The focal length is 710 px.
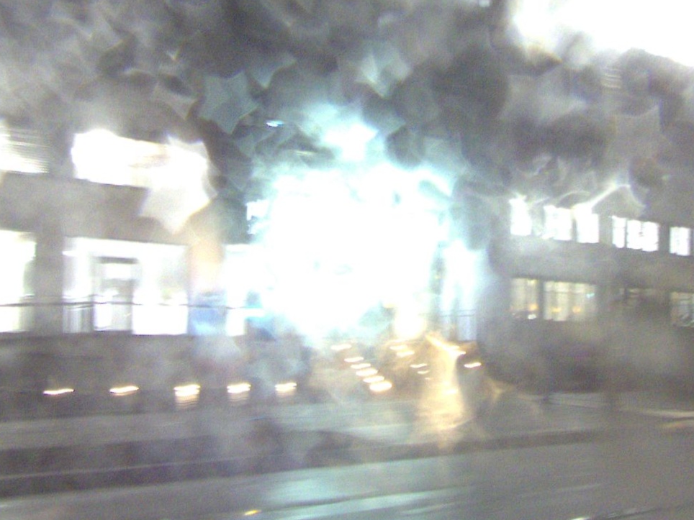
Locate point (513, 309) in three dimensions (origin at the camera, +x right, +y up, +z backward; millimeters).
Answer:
(5660, -1669, -24782)

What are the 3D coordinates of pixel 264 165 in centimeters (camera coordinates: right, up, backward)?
(-120, 128, -1023)

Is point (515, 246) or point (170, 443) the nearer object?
point (170, 443)

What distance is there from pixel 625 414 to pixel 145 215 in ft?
46.9

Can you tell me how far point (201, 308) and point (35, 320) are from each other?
5.08 m

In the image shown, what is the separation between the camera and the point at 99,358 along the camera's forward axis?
16.1 m

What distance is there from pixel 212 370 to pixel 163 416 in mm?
5965

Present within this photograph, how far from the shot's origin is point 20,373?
15088 mm

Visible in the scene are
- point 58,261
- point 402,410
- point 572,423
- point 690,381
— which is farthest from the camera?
point 690,381

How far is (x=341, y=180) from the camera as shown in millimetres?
25641

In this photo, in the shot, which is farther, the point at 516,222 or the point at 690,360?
the point at 516,222

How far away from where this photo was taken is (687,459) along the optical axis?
9.31m

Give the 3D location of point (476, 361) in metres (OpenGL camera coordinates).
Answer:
(3.81, -2.91, -21.16)

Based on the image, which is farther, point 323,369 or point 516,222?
point 516,222

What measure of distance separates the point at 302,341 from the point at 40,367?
6.81m

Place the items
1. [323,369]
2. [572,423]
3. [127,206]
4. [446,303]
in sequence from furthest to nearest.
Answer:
[446,303] > [127,206] > [323,369] > [572,423]

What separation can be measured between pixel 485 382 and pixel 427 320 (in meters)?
4.68

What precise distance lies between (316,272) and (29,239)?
8.68 m

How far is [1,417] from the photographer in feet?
36.8

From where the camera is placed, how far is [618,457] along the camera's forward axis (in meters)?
9.39

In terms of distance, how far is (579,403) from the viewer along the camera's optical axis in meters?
15.5

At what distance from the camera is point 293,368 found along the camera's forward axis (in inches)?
752

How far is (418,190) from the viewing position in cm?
2703
